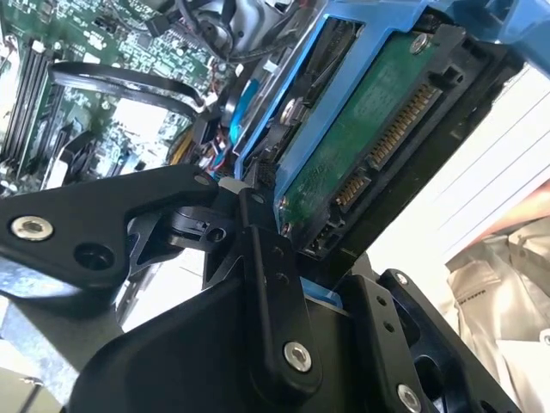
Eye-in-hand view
How far apart, point to point, are point column 323, row 71 and point column 235, row 215 in centimetres? Number only.
7.5

How far is point column 487, row 352 from me, looking through this camera in centimetres? Number only.
53.7

Has point column 313, row 367 got more than 14 centimetres of space between it and the camera?
no

Depth reading at point column 235, row 215 in centimetres? Number only.
10.9

Depth reading at point column 332, row 70 in centimetres? Number only.
13.4

Point column 323, row 71 or point column 248, row 386: which one is nearer the camera?
point column 248, row 386

Need depth of point column 429, row 102 from the camera. (Unit: centimetres) Number only.
8.5

How far are point column 248, row 386 and point column 313, row 367 from each other in centimetres? Number only.
1.2

